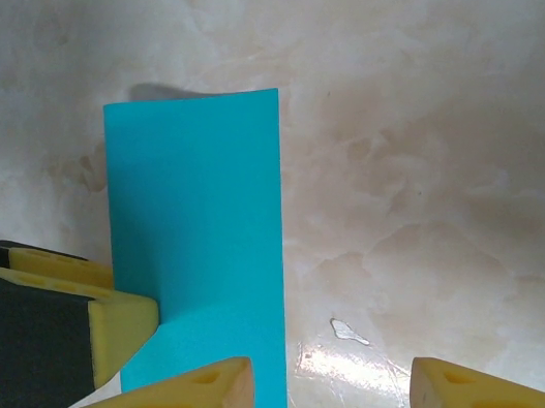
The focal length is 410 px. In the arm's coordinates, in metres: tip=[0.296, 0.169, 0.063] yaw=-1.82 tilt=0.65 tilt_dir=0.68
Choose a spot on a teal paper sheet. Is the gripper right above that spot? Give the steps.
Teal paper sheet: pixel (192, 163)
Where the gripper would land: (413, 315)
Offset right in the picture: about -0.100 m
Offset up in the picture: about 0.055 m
Picture right, in the arm's axes = (cos(yaw), sin(yaw)) = (cos(-1.82), sin(-1.82)) = (-0.247, -0.969)
Picture up, in the arm's axes = (-sin(yaw), cos(yaw)) = (0.969, -0.247)
Move = offset right * picture right + offset up * picture up = -0.100 * (-0.247, -0.969) + 0.055 * (0.969, -0.247) = (0.078, 0.083) m
Goal = tip + move = (0.296, 0.169) + (0.078, 0.083) = (0.374, 0.252) m
Length of the move = sqrt(0.078^2 + 0.083^2) = 0.114 m
Lined up (within 0.02 m)? 0.114 >= 0.02, so no
